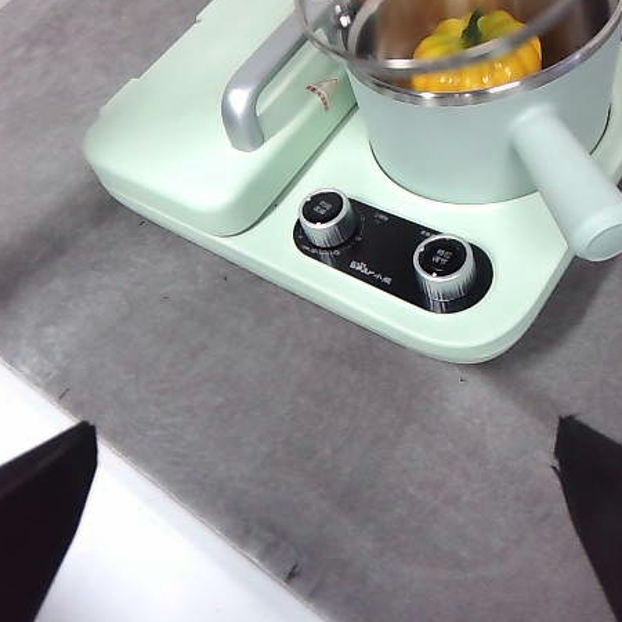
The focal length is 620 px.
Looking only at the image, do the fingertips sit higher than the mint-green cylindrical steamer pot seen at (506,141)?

no

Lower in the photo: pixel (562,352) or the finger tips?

the finger tips

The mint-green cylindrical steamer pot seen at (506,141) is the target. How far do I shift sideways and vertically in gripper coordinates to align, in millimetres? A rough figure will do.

97 to the right, then 26 up

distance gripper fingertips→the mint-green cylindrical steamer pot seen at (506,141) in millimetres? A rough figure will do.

258

